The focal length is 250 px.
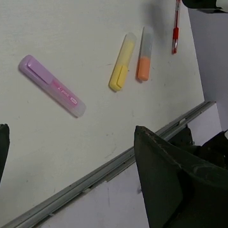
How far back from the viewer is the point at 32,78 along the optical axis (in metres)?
0.310

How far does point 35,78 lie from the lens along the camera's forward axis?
12.20 inches

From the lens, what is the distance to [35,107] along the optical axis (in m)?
0.320

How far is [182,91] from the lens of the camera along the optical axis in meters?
0.623

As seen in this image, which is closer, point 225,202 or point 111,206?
point 225,202

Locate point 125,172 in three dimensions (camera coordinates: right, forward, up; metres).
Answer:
(0.019, 0.448, -0.102)

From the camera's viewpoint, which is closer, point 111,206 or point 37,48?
point 37,48

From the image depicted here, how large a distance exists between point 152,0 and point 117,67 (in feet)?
0.683

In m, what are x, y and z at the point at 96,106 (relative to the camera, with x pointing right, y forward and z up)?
(-0.028, 0.406, 0.012)

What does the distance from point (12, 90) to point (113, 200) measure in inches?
9.73

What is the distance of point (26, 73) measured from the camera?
0.305 metres

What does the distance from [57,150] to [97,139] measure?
8.0 centimetres

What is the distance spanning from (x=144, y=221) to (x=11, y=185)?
11.25 inches

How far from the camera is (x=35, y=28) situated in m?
0.323

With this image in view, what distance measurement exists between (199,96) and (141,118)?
10.48 inches

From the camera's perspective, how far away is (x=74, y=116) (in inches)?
14.61

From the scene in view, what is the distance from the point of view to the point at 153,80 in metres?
0.533

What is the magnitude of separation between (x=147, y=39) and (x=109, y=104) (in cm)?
17.0

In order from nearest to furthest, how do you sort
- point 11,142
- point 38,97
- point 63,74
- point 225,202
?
point 225,202 → point 11,142 → point 38,97 → point 63,74

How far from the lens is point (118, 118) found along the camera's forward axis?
44.6 centimetres

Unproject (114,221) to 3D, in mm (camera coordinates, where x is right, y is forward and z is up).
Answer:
(0, 423, -177)

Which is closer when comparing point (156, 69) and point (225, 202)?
point (225, 202)

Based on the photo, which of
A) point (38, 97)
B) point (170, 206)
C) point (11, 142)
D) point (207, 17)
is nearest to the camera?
point (170, 206)
